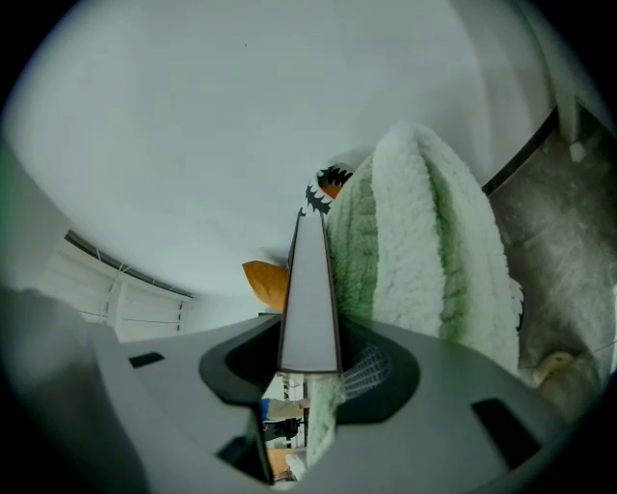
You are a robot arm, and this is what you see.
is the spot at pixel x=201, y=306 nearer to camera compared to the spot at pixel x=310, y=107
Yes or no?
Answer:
No
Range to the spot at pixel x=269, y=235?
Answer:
53.5 centimetres
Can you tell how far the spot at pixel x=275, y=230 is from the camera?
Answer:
50.2 centimetres
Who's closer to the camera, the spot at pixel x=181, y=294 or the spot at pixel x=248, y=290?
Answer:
The spot at pixel x=248, y=290
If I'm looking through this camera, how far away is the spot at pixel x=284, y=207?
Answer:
40.1 centimetres
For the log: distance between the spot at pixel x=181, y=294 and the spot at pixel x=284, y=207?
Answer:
317.8 centimetres
